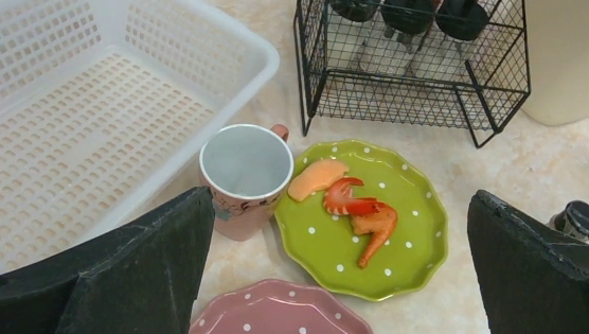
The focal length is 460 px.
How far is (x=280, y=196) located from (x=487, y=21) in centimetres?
34.8

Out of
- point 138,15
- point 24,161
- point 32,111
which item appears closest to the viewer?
point 24,161

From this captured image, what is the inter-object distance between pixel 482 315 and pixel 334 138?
0.863ft

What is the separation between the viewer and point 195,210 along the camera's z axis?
5.35 inches

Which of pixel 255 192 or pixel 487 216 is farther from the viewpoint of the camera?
pixel 255 192

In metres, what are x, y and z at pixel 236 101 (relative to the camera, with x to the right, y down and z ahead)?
(-0.054, -0.063, 0.438)

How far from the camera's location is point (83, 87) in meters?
0.548

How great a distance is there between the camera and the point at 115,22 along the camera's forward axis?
1.862 ft

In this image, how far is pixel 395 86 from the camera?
25.43 inches

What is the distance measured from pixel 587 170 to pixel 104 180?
24.90 inches

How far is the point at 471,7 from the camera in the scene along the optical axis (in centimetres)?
53.7

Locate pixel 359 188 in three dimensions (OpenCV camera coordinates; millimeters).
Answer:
(76, 24, 527)

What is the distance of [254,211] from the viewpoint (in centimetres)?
40.8

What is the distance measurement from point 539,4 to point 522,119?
0.559 ft

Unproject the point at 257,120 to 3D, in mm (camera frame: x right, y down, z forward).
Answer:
(-44, -58, 570)

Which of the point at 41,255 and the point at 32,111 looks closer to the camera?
the point at 41,255

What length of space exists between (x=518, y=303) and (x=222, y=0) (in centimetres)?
68.3

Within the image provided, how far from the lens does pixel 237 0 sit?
2.322 feet

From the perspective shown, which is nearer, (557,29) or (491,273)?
(491,273)

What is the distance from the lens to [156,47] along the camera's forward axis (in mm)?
564

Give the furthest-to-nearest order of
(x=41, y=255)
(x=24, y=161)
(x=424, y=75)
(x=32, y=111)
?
(x=424, y=75) → (x=32, y=111) → (x=24, y=161) → (x=41, y=255)

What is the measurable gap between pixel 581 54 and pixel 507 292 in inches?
23.13

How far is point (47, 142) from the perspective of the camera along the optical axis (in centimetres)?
49.8
